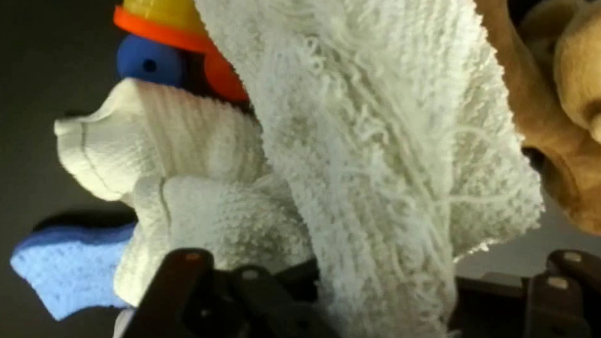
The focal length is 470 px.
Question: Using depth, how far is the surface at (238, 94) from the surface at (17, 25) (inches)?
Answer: ~5.0 inches.

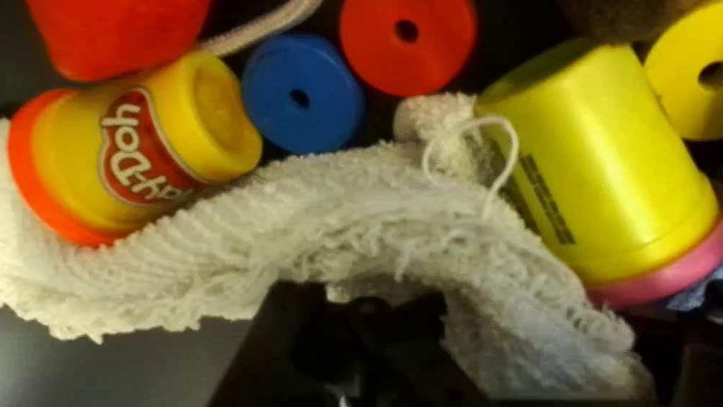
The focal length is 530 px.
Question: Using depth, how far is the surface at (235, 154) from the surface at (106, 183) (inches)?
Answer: ~1.5 inches.

